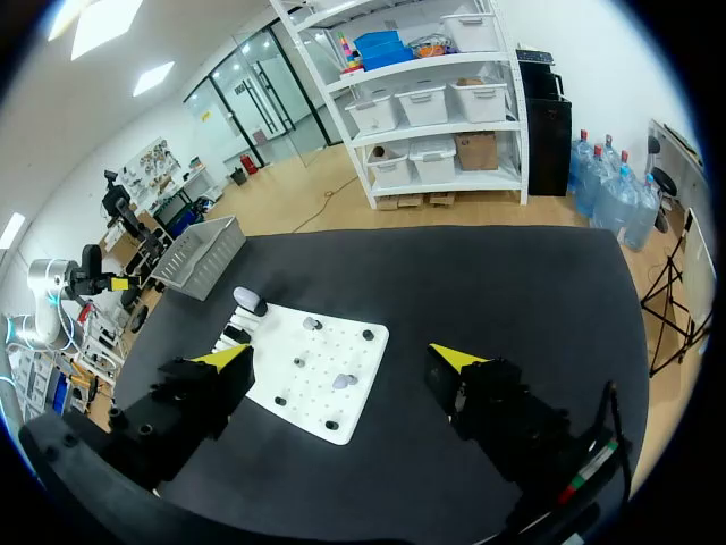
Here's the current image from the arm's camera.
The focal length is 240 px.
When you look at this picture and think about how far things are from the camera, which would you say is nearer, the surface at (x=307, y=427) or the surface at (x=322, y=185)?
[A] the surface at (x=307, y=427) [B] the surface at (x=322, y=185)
A
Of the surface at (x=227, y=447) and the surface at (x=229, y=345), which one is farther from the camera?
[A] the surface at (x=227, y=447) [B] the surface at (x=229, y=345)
B
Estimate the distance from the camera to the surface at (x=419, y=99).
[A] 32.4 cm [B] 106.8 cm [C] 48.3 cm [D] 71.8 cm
B
